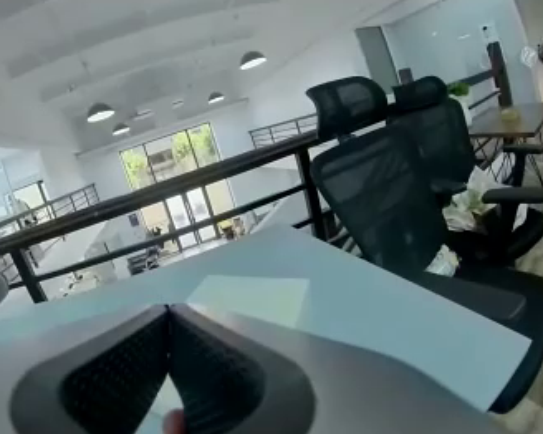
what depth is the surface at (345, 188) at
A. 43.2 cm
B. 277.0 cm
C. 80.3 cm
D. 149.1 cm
C
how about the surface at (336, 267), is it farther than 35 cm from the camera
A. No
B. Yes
B
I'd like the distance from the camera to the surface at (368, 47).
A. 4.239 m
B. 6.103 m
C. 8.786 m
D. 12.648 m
A
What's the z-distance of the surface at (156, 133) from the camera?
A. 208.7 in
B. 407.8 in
A
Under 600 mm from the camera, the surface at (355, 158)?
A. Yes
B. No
B
